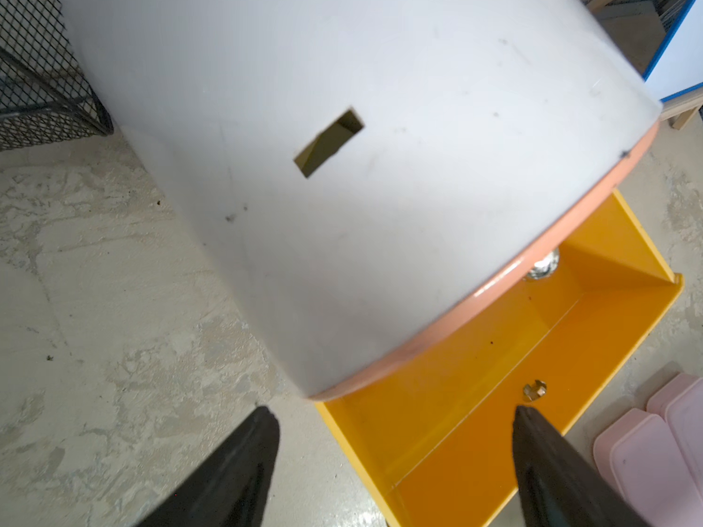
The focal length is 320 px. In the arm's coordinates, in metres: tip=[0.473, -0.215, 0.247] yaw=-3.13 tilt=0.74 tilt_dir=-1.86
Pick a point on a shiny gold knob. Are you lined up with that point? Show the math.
Shiny gold knob: at (533, 391)
Going straight down, the gripper lands at: (338, 353)
Error right in the picture ≈ 0.123 m
Error up in the picture ≈ -0.016 m
Picture right, in the arm's axes = (cos(yaw), sin(yaw)) = (cos(-3.13), sin(-3.13)) = (-1.000, -0.012)
Picture up, in the arm's axes = (-sin(yaw), cos(yaw)) = (0.012, -1.000)
Move = error right × picture right + error up × picture up = 0.123 × (-1.000, -0.012) + (-0.016) × (0.012, -1.000) = (-0.123, 0.015) m
Goal = tip + move = (0.473, -0.215) + (-0.123, 0.015) = (0.350, -0.200) m
Length of the move = √((-0.123)² + 0.015²) = 0.124 m
Lined up (within 0.02 m)? 0.124 ≥ 0.02, so no
